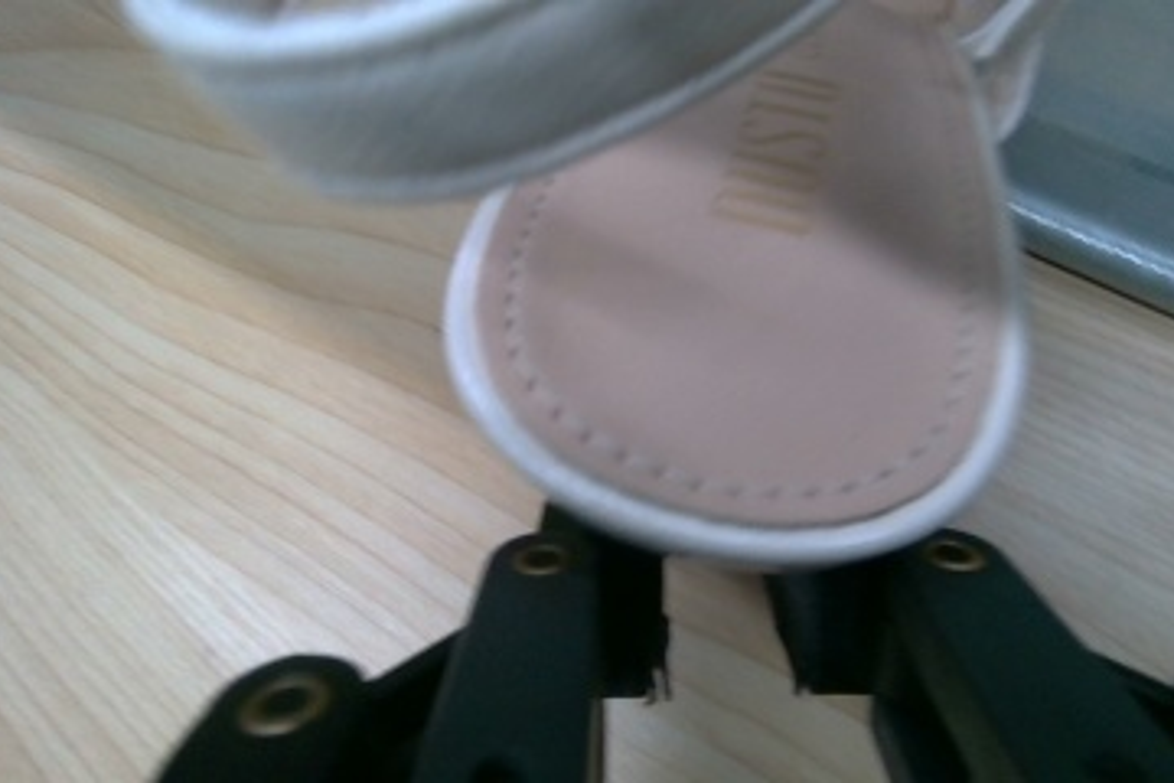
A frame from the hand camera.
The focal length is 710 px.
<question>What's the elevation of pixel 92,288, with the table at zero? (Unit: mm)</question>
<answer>0</answer>
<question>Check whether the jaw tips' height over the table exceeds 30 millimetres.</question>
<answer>no</answer>
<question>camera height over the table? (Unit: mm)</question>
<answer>128</answer>
